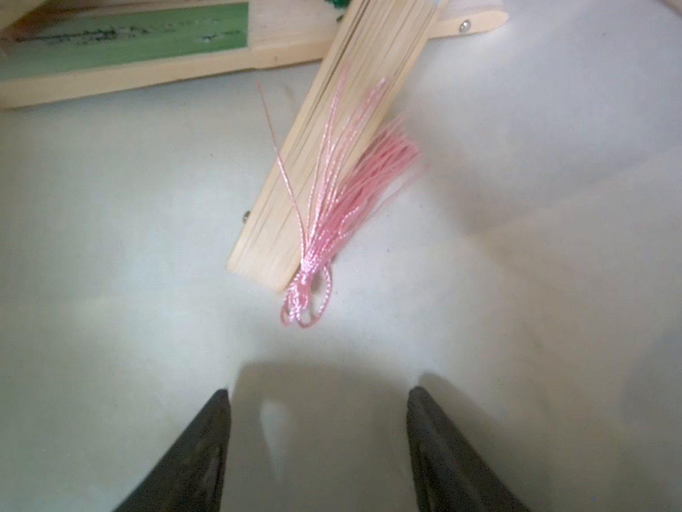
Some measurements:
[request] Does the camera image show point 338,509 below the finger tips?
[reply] Yes.
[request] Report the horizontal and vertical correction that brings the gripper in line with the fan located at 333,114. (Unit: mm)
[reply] Right: 8 mm / up: 77 mm.
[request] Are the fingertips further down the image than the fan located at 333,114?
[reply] Yes.
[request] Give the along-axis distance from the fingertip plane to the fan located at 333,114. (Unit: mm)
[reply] Approximately 48 mm.
